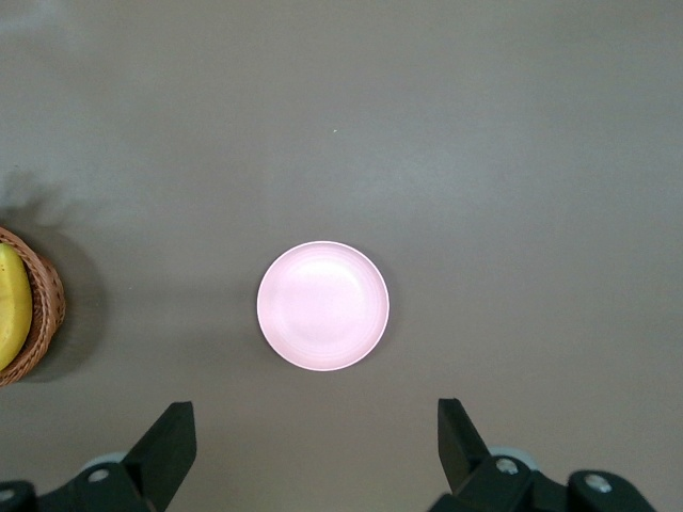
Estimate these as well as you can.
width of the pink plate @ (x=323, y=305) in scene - 20 centimeters
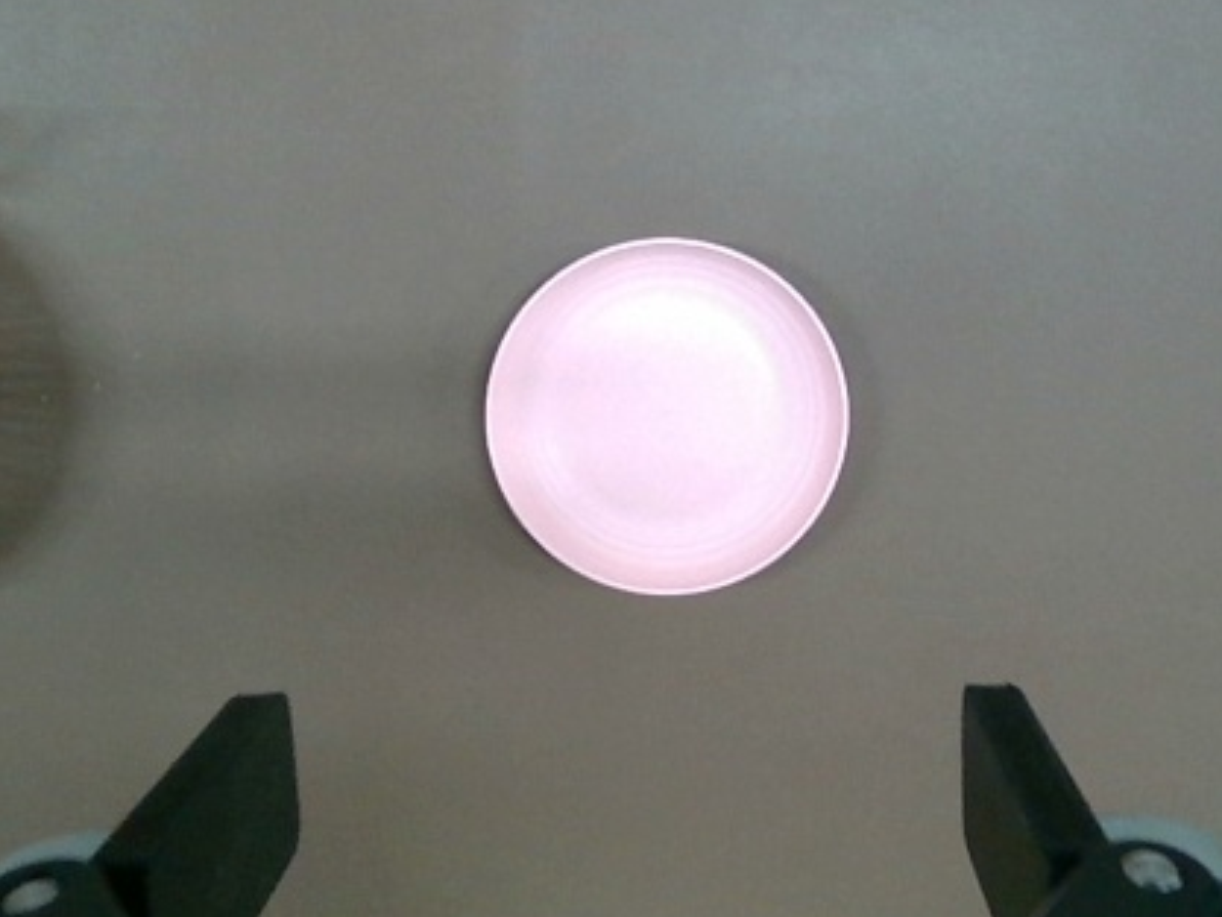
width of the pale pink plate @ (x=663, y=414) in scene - 20 centimeters
